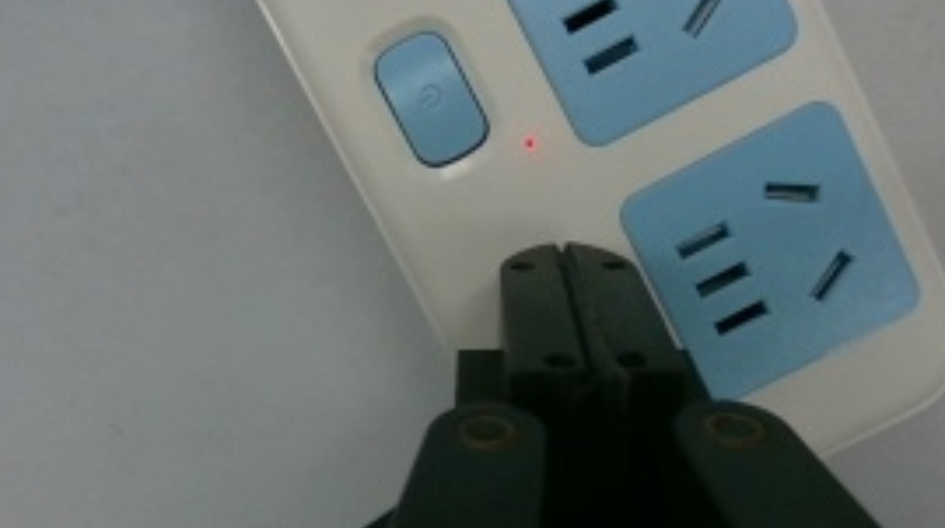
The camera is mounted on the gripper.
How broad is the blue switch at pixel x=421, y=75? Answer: 0.5 inches
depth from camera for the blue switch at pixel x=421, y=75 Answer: 4.2 inches
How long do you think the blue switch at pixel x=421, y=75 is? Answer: 0.7 inches
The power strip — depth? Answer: 4.2 inches
